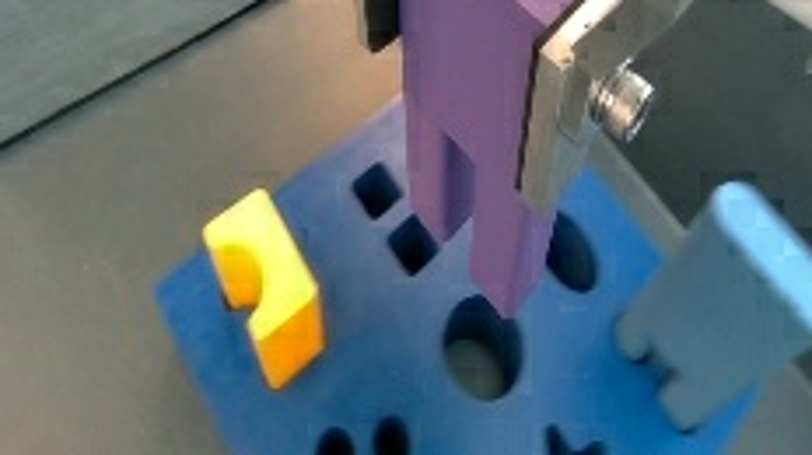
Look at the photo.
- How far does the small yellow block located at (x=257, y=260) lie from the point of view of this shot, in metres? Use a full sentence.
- The depth of the small yellow block located at (x=257, y=260) is 0.236 metres.
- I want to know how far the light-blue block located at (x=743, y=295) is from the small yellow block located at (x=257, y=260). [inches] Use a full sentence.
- The small yellow block located at (x=257, y=260) lies at a distance from the light-blue block located at (x=743, y=295) of about 7.8 inches.
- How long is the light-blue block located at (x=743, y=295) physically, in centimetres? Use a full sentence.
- The overall length of the light-blue block located at (x=743, y=295) works out to 8.0 centimetres.
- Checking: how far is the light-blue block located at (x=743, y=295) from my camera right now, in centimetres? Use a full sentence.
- From the viewpoint of this photo, the light-blue block located at (x=743, y=295) is 21.2 centimetres away.
